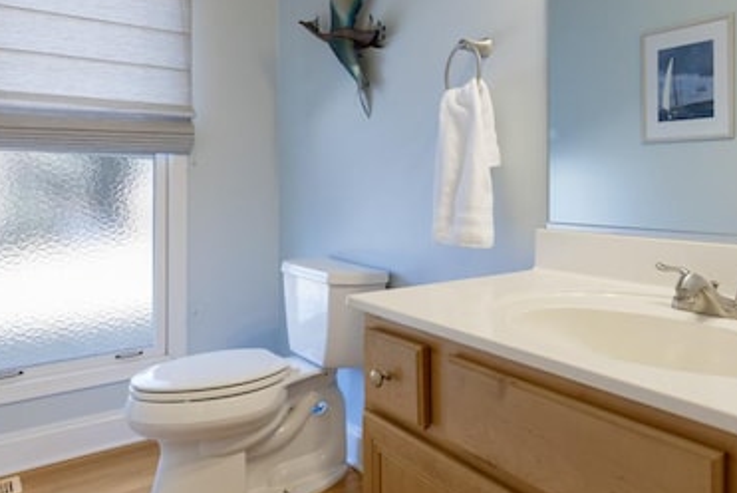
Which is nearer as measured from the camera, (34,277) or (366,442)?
(366,442)

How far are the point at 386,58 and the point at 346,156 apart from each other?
1.34ft

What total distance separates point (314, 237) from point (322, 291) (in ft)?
1.76

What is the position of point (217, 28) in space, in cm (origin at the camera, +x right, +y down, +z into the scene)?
(-64, -94, 245)

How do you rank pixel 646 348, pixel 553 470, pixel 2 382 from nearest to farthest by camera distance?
pixel 553 470 < pixel 646 348 < pixel 2 382

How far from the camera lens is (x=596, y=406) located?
27.8 inches

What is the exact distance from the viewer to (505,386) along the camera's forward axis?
2.74ft

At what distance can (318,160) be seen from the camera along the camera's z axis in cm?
232

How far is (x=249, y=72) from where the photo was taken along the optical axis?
2.53 meters

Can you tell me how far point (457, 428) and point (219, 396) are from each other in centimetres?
95

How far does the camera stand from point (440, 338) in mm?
958

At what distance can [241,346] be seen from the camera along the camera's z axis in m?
2.64

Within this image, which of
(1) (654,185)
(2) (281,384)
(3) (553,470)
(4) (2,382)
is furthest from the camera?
(4) (2,382)

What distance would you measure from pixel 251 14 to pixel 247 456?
5.88 ft

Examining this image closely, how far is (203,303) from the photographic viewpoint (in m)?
2.53

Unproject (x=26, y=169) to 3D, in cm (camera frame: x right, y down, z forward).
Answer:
(-124, -29, 220)

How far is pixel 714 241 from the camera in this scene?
1.07m

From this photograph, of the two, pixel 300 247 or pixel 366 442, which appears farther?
pixel 300 247

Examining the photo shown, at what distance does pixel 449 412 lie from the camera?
95 centimetres

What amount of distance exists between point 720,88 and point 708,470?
808 millimetres

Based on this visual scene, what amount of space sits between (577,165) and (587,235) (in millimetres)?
169

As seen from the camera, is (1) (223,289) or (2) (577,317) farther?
(1) (223,289)

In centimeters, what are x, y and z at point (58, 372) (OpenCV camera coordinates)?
(-115, 46, 231)
